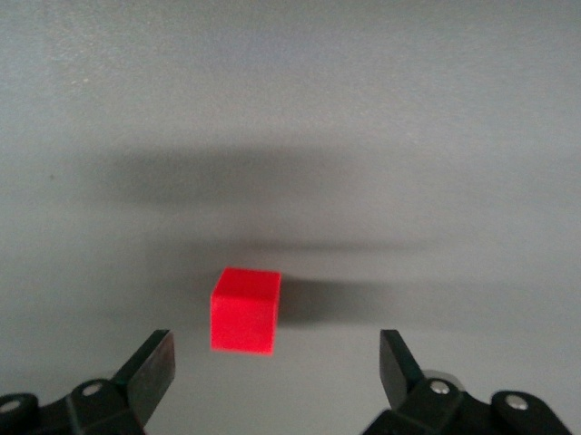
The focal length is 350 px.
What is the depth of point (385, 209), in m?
0.206
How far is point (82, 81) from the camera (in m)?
0.188
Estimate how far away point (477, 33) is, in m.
0.177
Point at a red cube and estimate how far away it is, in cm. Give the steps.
Pixel: (245, 296)
Edge pixels: (239, 351), (247, 270)
Apparent size = √((247 − 239)² + (351 − 270)²) = 81 px
Real size ≈ 4.7 cm
Distance from the camera = focal length × real size ÷ apparent size = 350 × 4.7 ÷ 81 = 20.3 cm
